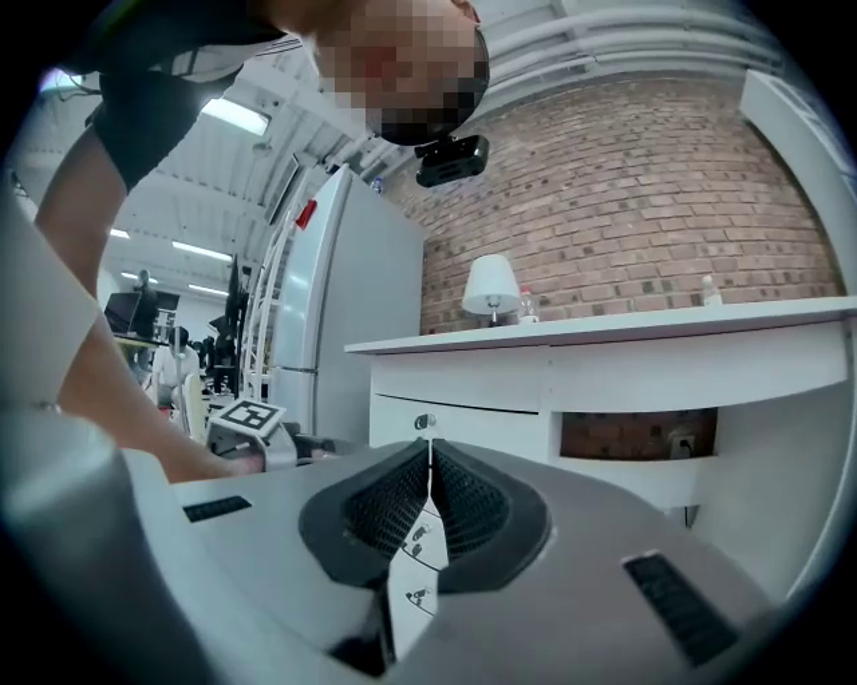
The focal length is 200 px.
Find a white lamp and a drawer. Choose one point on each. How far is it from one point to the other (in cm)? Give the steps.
White lamp: pixel (492, 290), depth ≈ 59.9 cm
Drawer: pixel (504, 431), depth ≈ 23.4 cm
Difference across the image ≈ 28.6 cm
Depth difference = 59.9 - 23.4 = 36.5 cm
Straight-line distance = √(difference across the image² + depth difference²) = √(28.6² + 36.5²) = 46.4 cm
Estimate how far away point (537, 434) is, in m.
0.21
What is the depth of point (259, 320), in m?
1.13
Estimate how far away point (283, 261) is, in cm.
105.9
